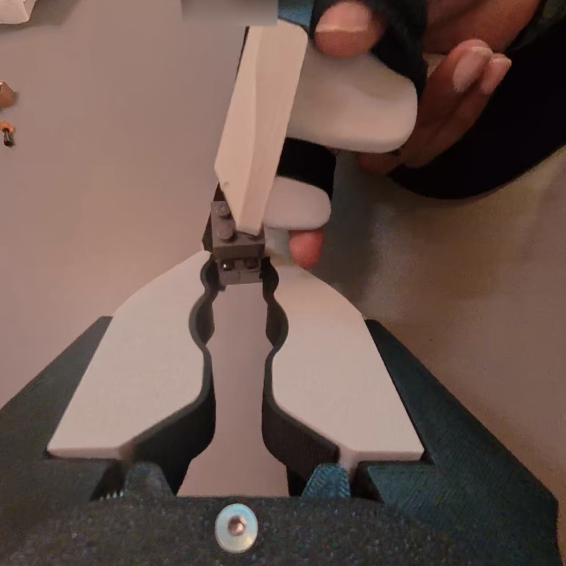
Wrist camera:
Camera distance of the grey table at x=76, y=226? 25.4cm
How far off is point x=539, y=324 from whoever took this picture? 19.8cm
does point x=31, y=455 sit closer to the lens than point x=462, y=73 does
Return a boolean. True
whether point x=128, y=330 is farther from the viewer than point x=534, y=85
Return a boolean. False
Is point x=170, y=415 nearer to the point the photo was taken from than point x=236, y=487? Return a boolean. True
